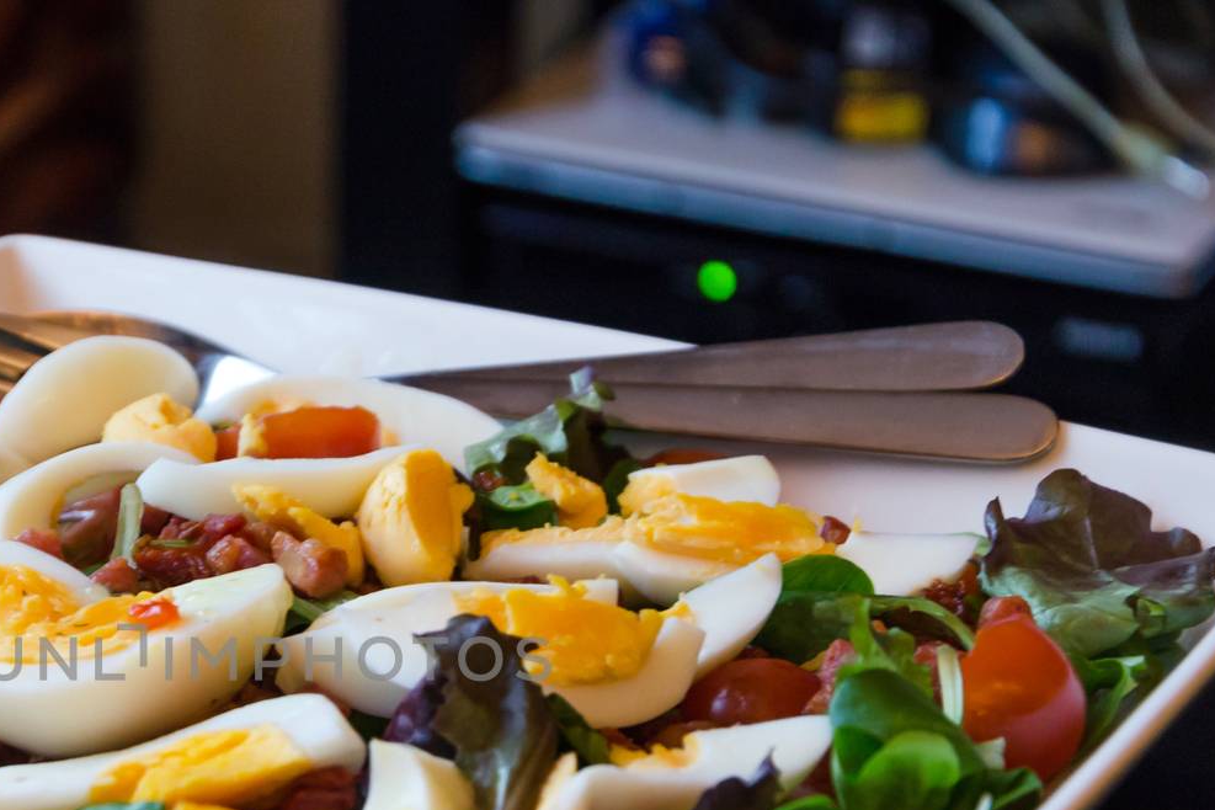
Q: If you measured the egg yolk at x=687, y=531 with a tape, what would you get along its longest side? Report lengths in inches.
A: 2.1
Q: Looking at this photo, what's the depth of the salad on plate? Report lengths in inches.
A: 16.5
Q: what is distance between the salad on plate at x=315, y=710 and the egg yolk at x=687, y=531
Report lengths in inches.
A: 3.4
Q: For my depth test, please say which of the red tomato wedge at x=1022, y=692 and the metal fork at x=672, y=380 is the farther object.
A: metal fork
